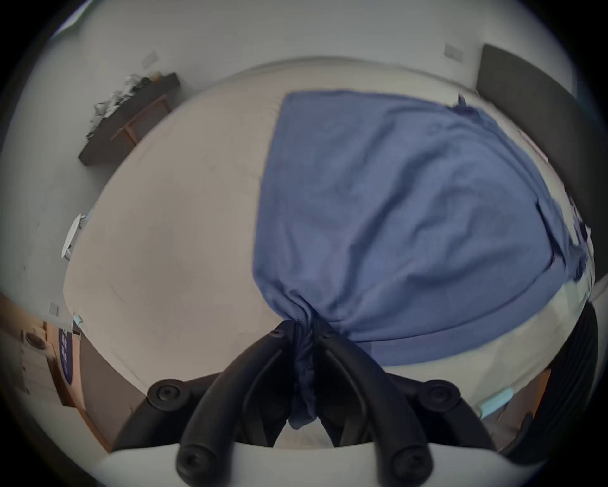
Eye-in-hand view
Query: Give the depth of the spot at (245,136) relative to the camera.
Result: 9.8in
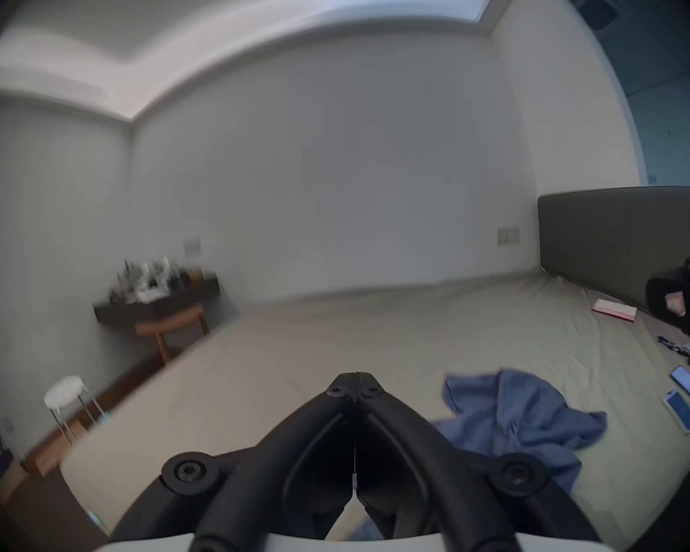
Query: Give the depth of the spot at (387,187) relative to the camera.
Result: 51.5in
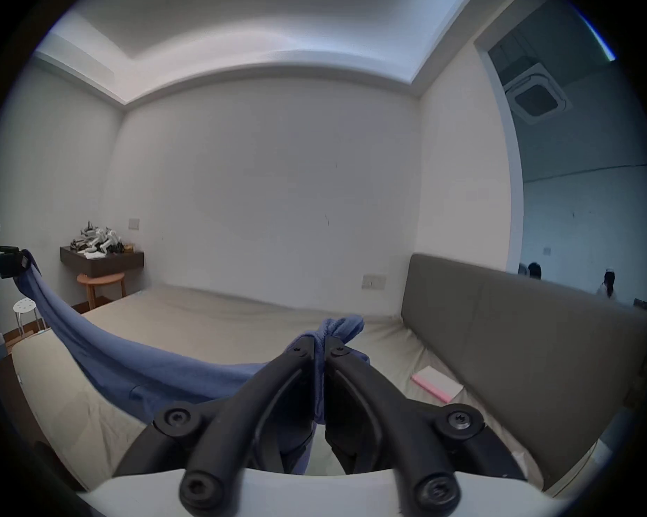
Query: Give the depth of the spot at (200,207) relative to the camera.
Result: 51.2in
